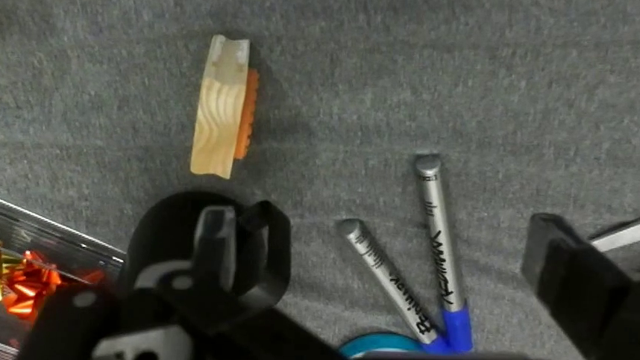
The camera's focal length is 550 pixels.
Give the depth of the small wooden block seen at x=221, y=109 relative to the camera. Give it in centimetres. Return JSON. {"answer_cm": 24.5}
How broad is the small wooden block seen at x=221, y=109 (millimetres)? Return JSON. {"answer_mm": 27}
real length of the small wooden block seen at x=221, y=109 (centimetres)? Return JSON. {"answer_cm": 6.8}
